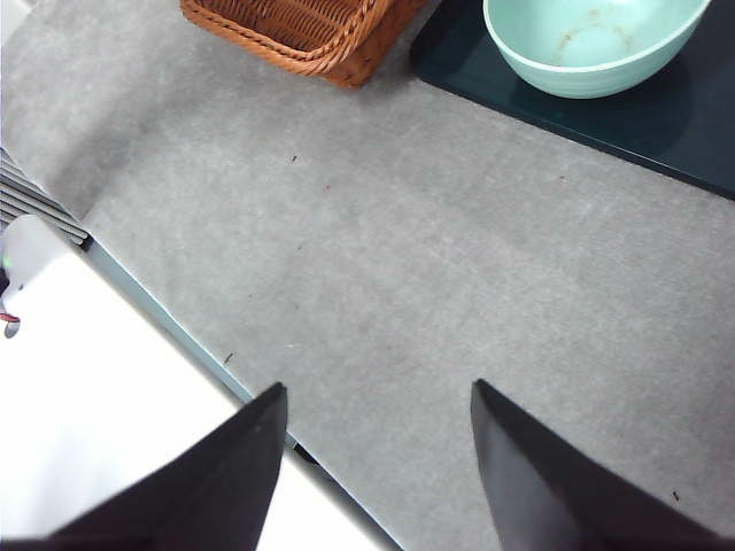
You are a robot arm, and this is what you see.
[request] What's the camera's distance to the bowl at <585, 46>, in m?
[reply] about 0.334 m
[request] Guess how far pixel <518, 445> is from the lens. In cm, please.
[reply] about 8.9 cm
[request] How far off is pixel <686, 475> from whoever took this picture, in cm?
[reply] about 24.3 cm
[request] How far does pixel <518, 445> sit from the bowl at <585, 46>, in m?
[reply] about 0.320 m
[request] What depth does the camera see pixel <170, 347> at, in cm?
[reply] about 38.2 cm
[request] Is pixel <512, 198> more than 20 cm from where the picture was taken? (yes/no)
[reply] yes
